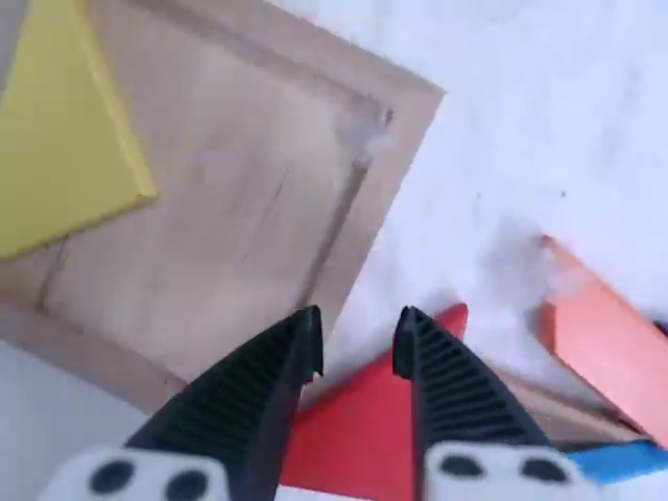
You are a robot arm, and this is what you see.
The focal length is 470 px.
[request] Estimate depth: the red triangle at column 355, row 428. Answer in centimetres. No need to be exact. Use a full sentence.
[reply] The camera is separated from the red triangle at column 355, row 428 by 15 centimetres.
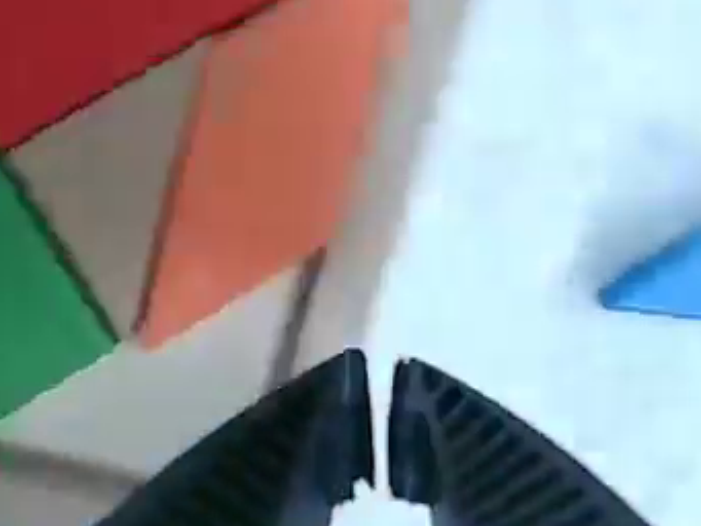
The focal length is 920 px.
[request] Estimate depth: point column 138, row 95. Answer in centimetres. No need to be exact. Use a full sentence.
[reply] The camera is separated from point column 138, row 95 by 14 centimetres.
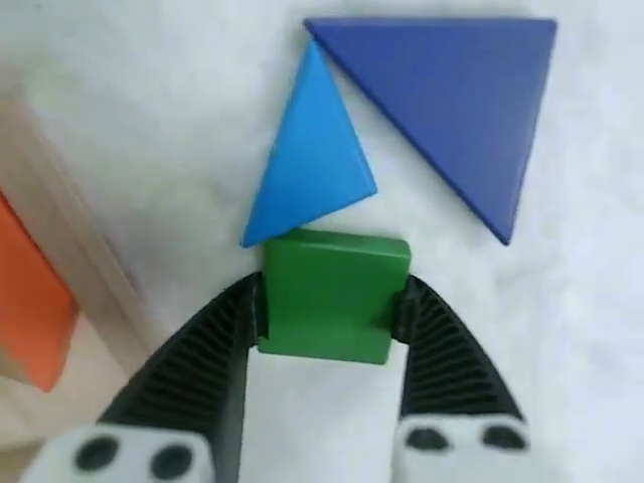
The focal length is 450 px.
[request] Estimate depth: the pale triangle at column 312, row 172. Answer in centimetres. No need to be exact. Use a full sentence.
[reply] The camera is separated from the pale triangle at column 312, row 172 by 9 centimetres.
